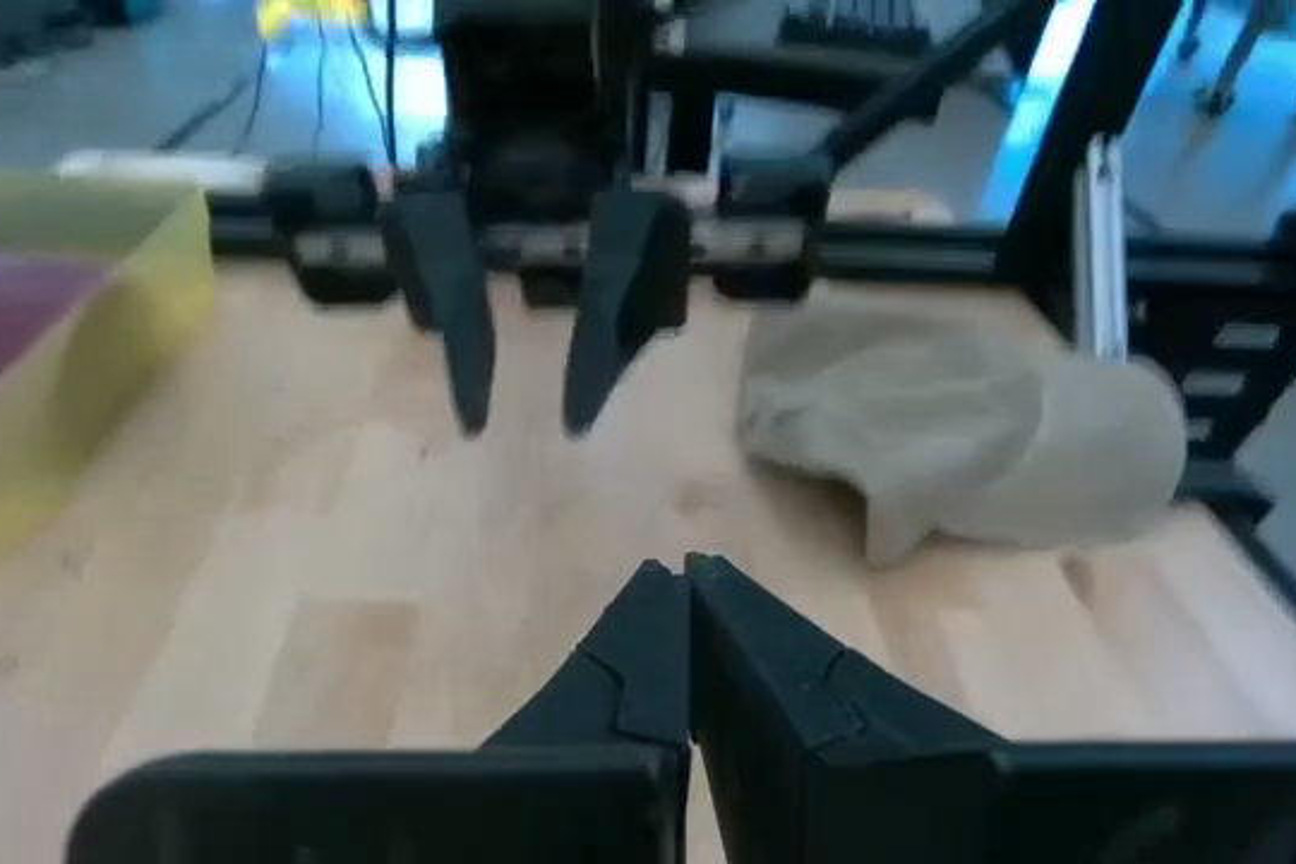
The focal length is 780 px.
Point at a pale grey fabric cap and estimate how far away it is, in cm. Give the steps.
Location: (1006, 442)
Endpoints: (739, 407), (1172, 494)
Apparent span = sqrt((1172 - 739)^2 + (494 - 407)^2) = 442 px
Real span ≈ 20.9 cm
Distance from the camera = focal length * real span / apparent span = 780 * 20.9 / 442 = 36.9 cm
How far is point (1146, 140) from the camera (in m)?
3.435
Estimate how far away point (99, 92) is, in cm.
333.8
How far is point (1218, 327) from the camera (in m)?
0.556
